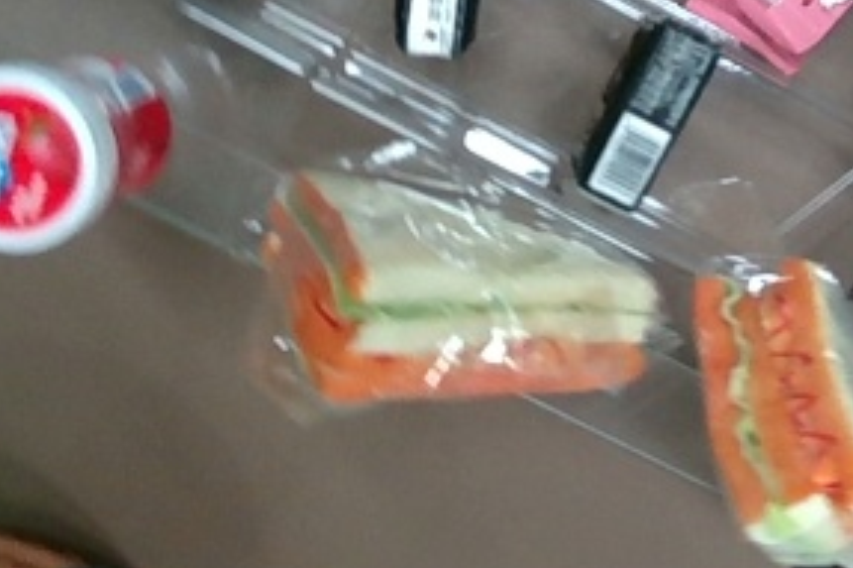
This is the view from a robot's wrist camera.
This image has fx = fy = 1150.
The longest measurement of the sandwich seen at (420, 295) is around 0.135 m.
